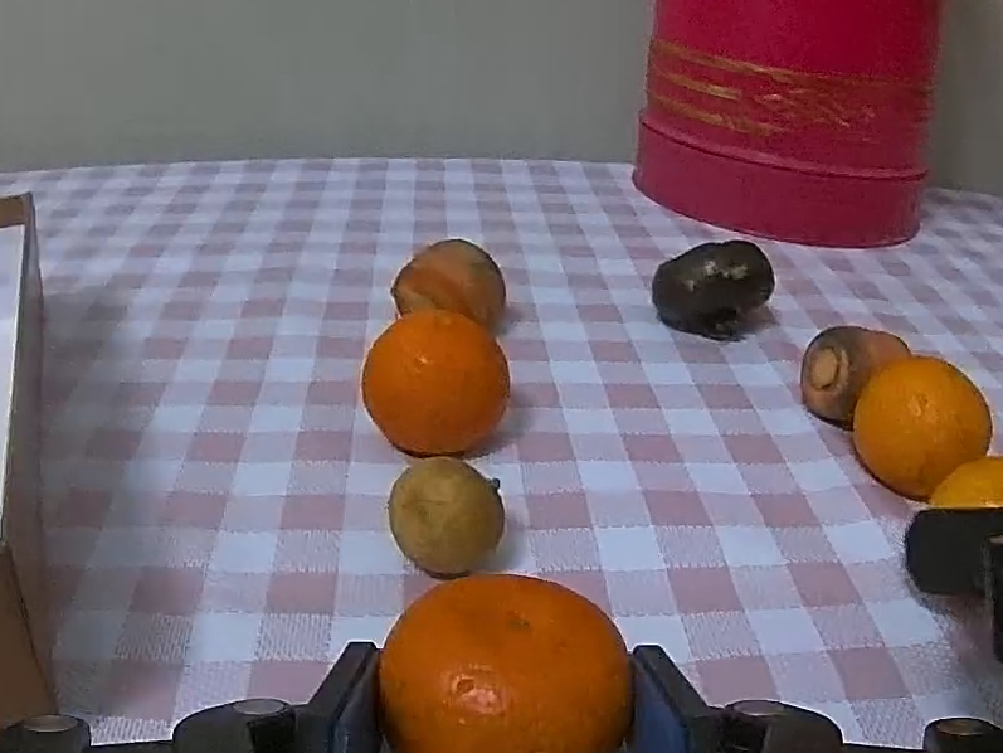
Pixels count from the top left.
Would it be wrong to deny that the mandarin at pixel (923, 419) is to the right of the small round yellow-brown fruit at pixel (447, 516), from the camera's perspective?
A) no
B) yes
B) yes
If you rotated the image a half turn, which side of the mandarin at pixel (923, 419) would the small round yellow-brown fruit at pixel (447, 516) be on, right or left?
A) right
B) left
A) right
Counting pixel rows from the top of the image, which of the tangerine at pixel (504, 681) or the mandarin at pixel (923, 419) has the lower row index?
A) the mandarin
B) the tangerine
A) the mandarin
If this were one lens of a stereo pair, which would show the larger disparity between left and right images: the small round yellow-brown fruit at pixel (447, 516) or the tangerine at pixel (504, 681)?
A) the small round yellow-brown fruit
B) the tangerine
B) the tangerine
